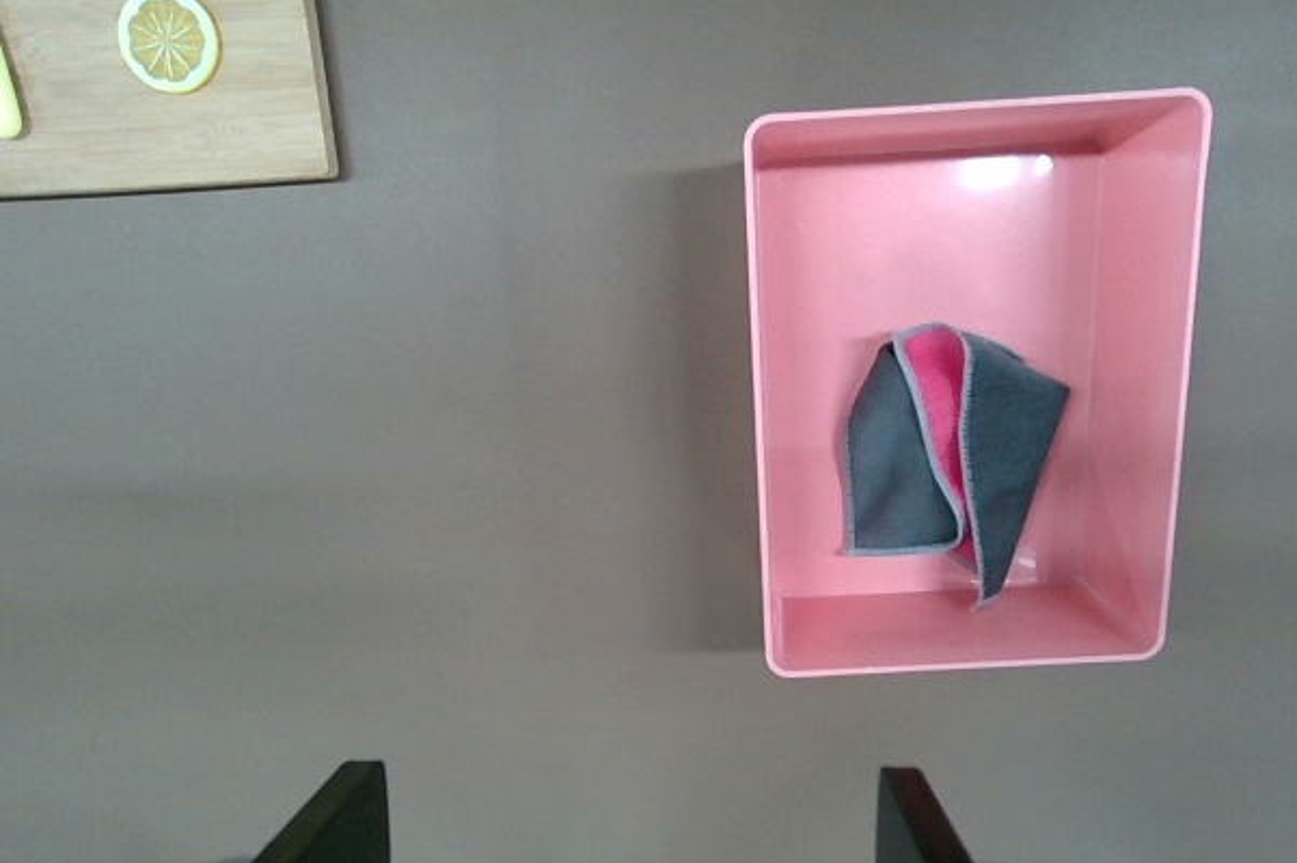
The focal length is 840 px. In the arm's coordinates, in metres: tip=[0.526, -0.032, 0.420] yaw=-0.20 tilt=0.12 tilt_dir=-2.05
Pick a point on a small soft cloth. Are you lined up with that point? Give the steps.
Small soft cloth: at (952, 426)
Where the gripper would land: (693, 430)
Gap right in the image ≈ 0.169 m
Gap up in the image ≈ 0.006 m
Image right, in the arm's axes = (cos(yaw), sin(yaw)) = (cos(-0.20), sin(-0.20)) = (0.980, -0.199)
Image up, in the arm's axes = (-sin(yaw), cos(yaw)) = (0.199, 0.980)
Move = gap right × image right + gap up × image up = 0.169 × (0.980, -0.199) + 0.006 × (0.199, 0.980) = (0.167, -0.028) m
Target = tip + move = (0.526, -0.032) + (0.167, -0.028) = (0.693, -0.060) m
Length of the move = √(0.167² + (-0.028)²) = 0.169 m
Lined up (within 0.02 m)? 0.169 ≥ 0.02, so no
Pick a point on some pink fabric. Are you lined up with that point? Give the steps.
Pink fabric: at (937, 354)
Where the gripper would land: (693, 430)
Gap right in the image ≈ 0.158 m
Gap up in the image ≈ 0.052 m
Image right, in the arm's axes = (cos(yaw), sin(yaw)) = (cos(-0.20), sin(-0.20)) = (0.980, -0.199)
Image up, in the arm's axes = (-sin(yaw), cos(yaw)) = (0.199, 0.980)
Move = gap right × image right + gap up × image up = 0.158 × (0.980, -0.199) + 0.052 × (0.199, 0.980) = (0.165, 0.020) m
Target = tip + move = (0.526, -0.032) + (0.165, 0.020) = (0.691, -0.012) m
Length of the move = √(0.165² + 0.020²) = 0.166 m
Lined up (within 0.02 m)? 0.166 ≥ 0.02, so no
